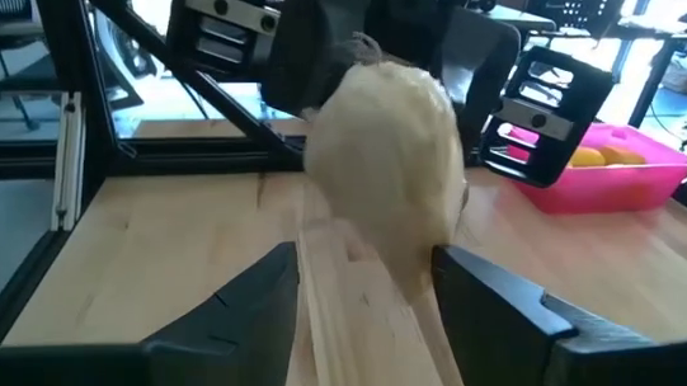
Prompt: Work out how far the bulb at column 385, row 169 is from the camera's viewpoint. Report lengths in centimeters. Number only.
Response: 10.5

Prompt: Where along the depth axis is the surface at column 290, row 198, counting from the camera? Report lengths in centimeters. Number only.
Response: 49.1

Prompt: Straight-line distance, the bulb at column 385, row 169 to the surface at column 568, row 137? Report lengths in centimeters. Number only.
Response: 11.7

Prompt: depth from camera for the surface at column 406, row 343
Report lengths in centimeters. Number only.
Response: 32.3

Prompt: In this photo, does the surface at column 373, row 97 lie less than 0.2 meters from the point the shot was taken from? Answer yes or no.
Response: Yes

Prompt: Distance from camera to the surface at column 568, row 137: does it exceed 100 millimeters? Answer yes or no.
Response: Yes

